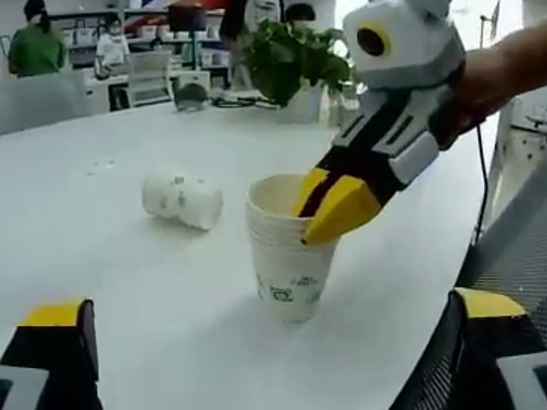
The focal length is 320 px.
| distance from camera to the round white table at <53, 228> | 35 cm. |
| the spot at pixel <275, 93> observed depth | 87 cm. |
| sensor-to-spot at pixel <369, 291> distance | 29 cm. |
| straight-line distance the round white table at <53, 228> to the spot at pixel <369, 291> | 40 cm. |
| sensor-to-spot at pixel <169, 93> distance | 301 cm. |
